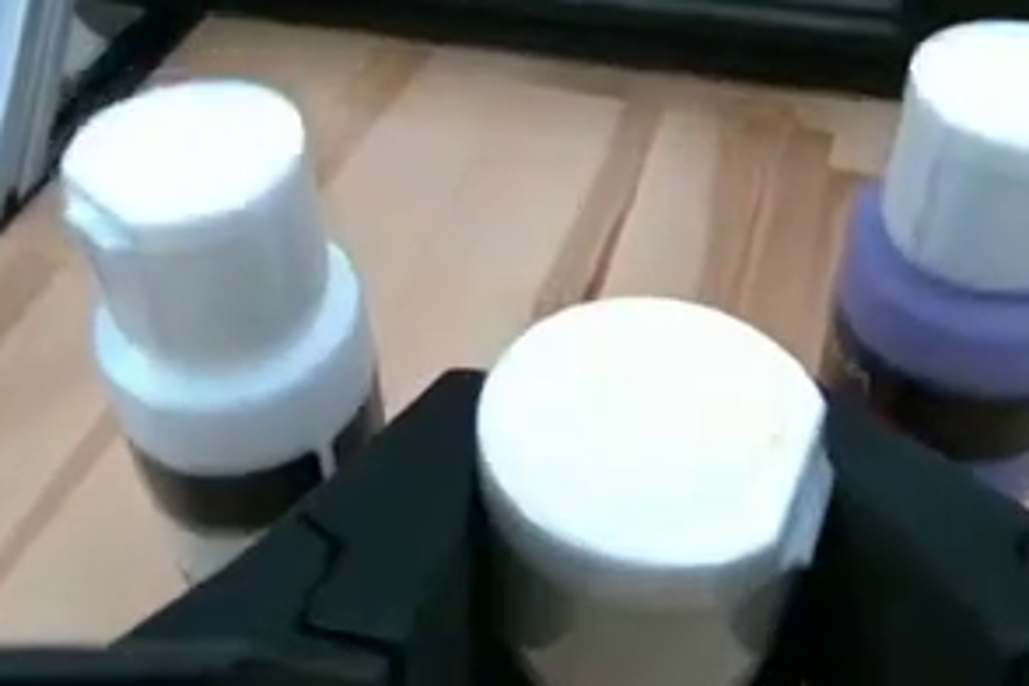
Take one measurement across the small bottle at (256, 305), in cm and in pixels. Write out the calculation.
Real span ≈ 3.1 cm
Endpoints: (98, 361), (352, 272)
Span in the image = √((352 − 98)² + (361 − 272)²) = 269 px
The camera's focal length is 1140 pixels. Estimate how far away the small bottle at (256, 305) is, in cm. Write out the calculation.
Depth = focal length × real span ÷ span in the image = 1140 × 3.1 ÷ 269 = 13.1 cm
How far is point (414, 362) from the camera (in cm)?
23.7
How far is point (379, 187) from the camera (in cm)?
28.2
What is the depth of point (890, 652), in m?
0.07
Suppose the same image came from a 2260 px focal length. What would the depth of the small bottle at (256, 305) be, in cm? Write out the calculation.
Depth = focal length × real span ÷ span in the image = 2260 × 3.1 ÷ 269 = 26.0 cm
